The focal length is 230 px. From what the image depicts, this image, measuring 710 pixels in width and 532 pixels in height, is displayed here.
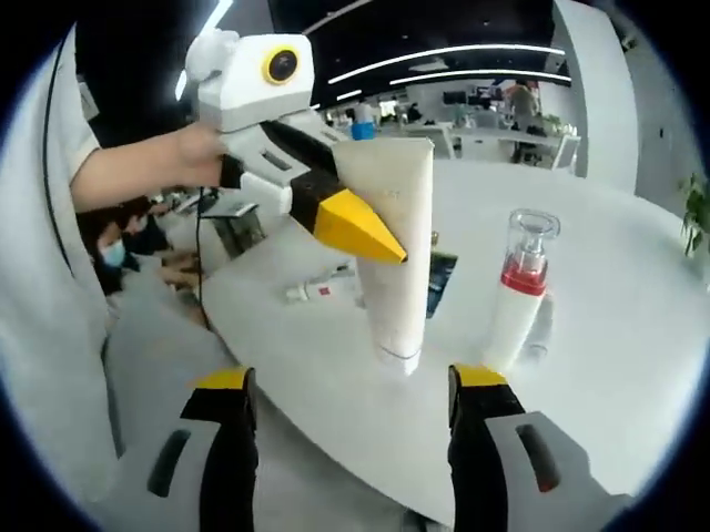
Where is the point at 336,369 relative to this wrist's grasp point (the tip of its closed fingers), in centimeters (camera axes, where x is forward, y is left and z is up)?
(13.3, 2.9, -6.7)

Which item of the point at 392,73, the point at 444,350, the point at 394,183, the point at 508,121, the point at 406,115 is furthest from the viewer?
the point at 406,115

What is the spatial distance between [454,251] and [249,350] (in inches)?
15.05

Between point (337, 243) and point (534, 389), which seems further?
point (534, 389)

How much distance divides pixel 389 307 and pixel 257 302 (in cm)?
32.7

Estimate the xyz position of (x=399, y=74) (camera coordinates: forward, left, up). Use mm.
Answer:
(4021, -1119, 4466)

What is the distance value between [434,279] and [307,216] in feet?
0.89

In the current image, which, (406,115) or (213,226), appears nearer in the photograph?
(213,226)

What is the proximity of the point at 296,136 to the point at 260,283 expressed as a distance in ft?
1.24

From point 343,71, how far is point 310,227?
5.78 m

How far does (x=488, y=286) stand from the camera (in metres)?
0.30

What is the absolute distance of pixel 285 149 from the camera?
0.423 ft

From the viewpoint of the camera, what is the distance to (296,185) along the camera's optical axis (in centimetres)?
11.3

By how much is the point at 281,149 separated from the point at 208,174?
0.09m

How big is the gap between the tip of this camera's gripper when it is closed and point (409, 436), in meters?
0.12

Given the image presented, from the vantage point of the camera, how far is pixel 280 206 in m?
0.12

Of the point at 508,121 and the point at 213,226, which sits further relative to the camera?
the point at 508,121

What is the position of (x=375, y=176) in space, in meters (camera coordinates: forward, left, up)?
(0.110, -0.012, 0.044)

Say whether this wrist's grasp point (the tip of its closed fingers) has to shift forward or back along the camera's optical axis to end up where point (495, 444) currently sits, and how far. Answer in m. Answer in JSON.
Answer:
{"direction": "back", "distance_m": 0.083}

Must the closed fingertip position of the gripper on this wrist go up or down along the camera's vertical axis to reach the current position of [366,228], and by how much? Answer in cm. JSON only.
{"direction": "up", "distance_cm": 7.4}

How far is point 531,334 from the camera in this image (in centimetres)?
21.6

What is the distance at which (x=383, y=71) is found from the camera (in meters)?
4.01

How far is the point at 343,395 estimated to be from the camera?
0.753 ft

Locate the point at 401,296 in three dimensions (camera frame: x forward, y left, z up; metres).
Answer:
(0.144, -0.031, -0.018)

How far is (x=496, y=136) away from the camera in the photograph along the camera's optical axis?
173.1 centimetres

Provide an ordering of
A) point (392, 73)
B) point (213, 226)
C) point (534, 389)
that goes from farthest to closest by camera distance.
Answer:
point (392, 73)
point (213, 226)
point (534, 389)

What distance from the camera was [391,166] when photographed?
0.334ft
